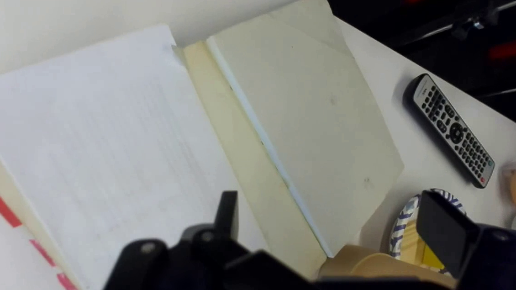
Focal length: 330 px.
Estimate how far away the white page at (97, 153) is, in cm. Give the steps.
Physical span ≈ 13.8 cm
Endpoints: (25, 197), (196, 94)
Apparent span = √((196 − 25)² + (197 − 94)²) = 200 px
Distance = focal length × physical span ÷ apparent span = 330 × 13.8 ÷ 200 = 22.8 cm
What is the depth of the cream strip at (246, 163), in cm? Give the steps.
Physical span ≈ 3.8 cm
Endpoints: (232, 172), (267, 152)
Apparent span = √((267 − 232)² + (172 − 152)²) = 40 px
Distance = focal length × physical span ÷ apparent span = 330 × 3.8 ÷ 40 = 31.4 cm
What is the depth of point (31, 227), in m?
0.225
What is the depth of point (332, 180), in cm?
33.9
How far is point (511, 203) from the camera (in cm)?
56.9
